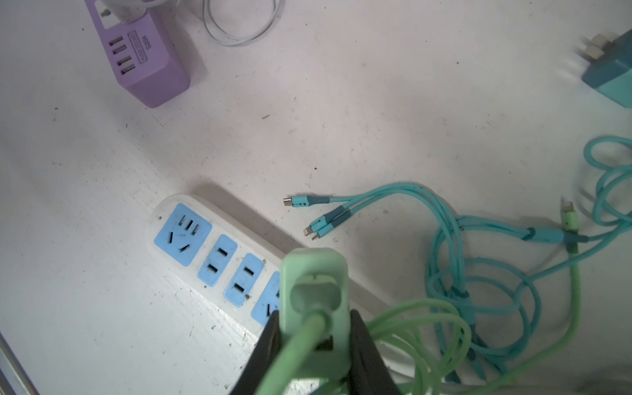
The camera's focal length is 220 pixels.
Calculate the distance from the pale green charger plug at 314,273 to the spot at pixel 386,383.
Close to 3.6 centimeters.

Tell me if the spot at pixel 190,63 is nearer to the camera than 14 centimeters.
no

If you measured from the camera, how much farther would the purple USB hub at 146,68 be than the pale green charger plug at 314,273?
Something like 11.0 centimeters.

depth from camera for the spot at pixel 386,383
About 5.5 centimeters.

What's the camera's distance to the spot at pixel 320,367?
The spot at pixel 320,367 sits about 7.2 centimeters away.

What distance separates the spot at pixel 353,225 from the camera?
About 19.1 centimeters from the camera.

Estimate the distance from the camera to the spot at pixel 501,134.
It's roughly 19.8 centimeters from the lens.

